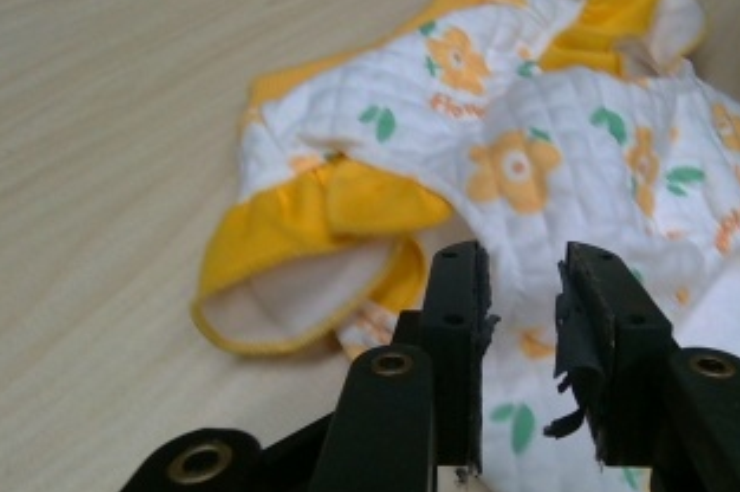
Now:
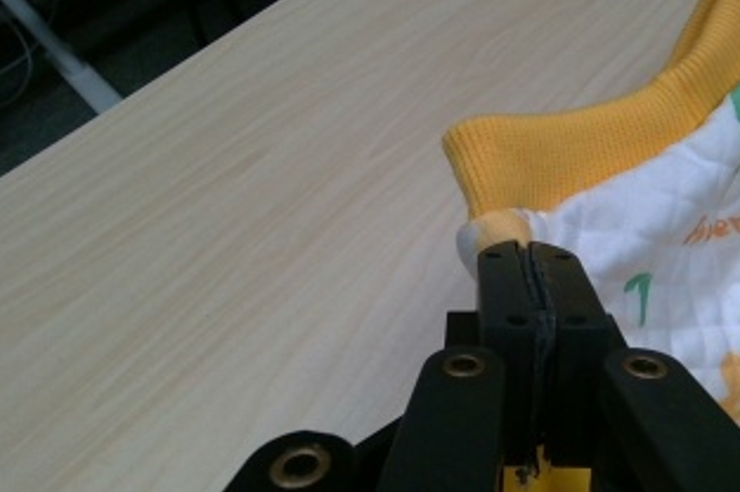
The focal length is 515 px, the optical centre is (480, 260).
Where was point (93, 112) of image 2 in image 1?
out of view
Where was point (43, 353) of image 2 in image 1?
out of view
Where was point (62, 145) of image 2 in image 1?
out of view
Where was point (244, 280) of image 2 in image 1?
[72, 119]
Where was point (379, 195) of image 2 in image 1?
[270, 47]
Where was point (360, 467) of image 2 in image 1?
on the gripper
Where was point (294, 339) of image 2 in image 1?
[129, 195]
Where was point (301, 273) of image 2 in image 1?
[152, 120]
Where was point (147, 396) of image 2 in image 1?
out of view
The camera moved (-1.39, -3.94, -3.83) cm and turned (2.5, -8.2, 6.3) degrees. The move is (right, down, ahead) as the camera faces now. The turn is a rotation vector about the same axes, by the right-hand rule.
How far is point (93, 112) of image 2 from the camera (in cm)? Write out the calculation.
Match in image 1: out of view, so can't triangulate
Depth ≈ 132.3 cm
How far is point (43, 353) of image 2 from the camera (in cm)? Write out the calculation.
Match in image 1: out of view, so can't triangulate
Depth ≈ 24.3 cm
